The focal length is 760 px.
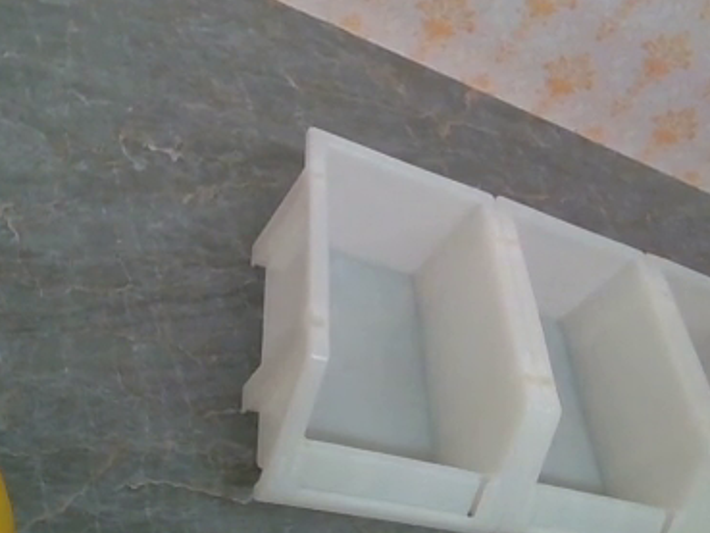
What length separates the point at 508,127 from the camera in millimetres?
673

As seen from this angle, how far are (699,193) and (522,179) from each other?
0.281m

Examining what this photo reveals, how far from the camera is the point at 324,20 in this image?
63.2 cm

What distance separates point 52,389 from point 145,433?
0.044 metres

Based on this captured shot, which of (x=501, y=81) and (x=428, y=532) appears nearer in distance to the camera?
(x=428, y=532)

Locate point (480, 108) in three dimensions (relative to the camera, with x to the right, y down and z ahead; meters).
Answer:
(0.112, -0.142, 0.669)

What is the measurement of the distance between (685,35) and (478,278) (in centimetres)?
43.3

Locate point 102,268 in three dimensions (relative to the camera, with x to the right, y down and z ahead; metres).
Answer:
(-0.125, 0.001, 0.378)

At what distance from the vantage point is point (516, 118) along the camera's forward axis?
0.692m

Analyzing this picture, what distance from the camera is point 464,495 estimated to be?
354 millimetres

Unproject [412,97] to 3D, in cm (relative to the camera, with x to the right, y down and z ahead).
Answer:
(4.8, -14.1, 62.3)

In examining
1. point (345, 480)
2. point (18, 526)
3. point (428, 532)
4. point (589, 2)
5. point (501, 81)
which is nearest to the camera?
point (18, 526)

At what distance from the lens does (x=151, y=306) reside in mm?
379

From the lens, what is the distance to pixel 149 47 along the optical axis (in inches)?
19.47

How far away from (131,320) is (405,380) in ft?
0.498

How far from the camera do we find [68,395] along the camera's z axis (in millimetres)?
332

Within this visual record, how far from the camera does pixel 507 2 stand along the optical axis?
65.2 centimetres

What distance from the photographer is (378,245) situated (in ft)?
1.498

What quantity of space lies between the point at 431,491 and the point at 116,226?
0.207 metres

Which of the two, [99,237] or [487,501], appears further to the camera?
[99,237]

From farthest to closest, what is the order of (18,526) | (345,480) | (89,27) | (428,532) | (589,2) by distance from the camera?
(589,2) > (89,27) > (428,532) > (345,480) > (18,526)

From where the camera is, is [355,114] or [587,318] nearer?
[587,318]
